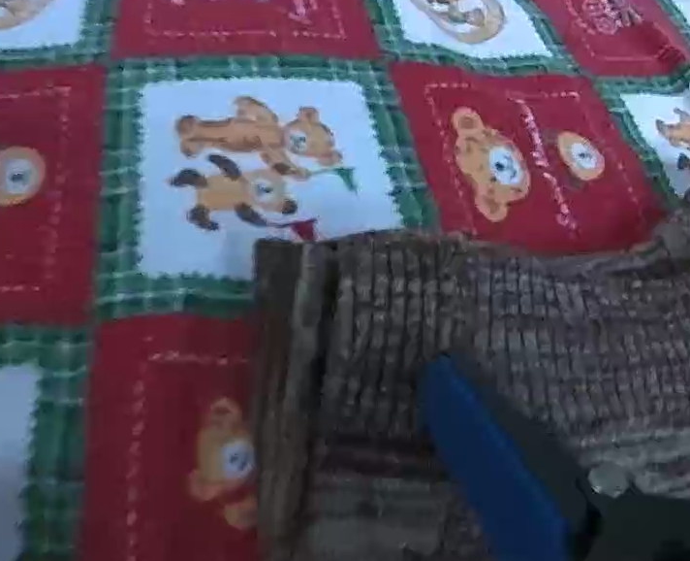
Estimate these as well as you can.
The spot at (x=479, y=181) is at a depth of 18 cm.
The spot at (x=97, y=87) is at a depth of 17 cm.
The spot at (x=457, y=164) is at a depth of 19 cm.
The spot at (x=418, y=40) is at a depth of 22 cm.
The spot at (x=10, y=190) is at a depth of 15 cm.
